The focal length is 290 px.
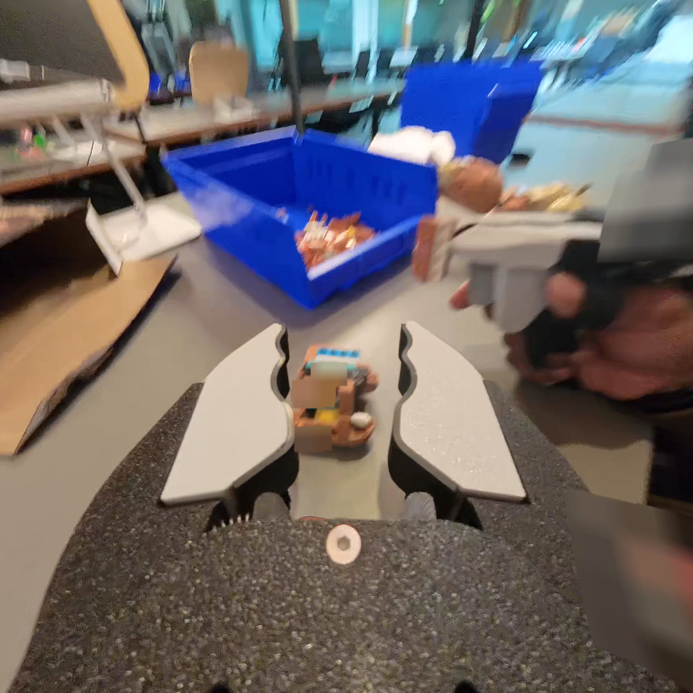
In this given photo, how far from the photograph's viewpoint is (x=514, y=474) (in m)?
0.065

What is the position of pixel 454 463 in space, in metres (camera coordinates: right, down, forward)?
(0.025, 0.027, 0.067)

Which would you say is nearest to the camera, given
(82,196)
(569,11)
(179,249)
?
(179,249)

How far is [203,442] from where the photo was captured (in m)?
0.072

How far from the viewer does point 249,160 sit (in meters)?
0.446

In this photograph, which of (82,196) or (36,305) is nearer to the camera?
(36,305)

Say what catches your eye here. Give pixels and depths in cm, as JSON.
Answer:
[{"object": "small brown brick model", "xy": [348, 408], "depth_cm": 19.1}, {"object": "grey table", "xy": [187, 375], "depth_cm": 25.7}, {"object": "blue bin", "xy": [262, 240], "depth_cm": 29.3}]

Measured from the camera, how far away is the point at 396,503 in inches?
7.17

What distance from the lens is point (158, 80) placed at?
3.217m

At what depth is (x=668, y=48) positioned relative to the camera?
374.5 centimetres

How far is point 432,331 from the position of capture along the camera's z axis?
28.9cm

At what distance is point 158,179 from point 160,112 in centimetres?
69.1

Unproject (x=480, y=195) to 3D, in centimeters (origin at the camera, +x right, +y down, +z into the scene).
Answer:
(15.4, -17.4, 33.3)

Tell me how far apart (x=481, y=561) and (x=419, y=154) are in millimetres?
756

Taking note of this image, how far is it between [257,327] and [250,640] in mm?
278

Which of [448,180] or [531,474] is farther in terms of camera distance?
[448,180]

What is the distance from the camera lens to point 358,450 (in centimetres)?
20.6

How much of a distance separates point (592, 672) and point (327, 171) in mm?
521
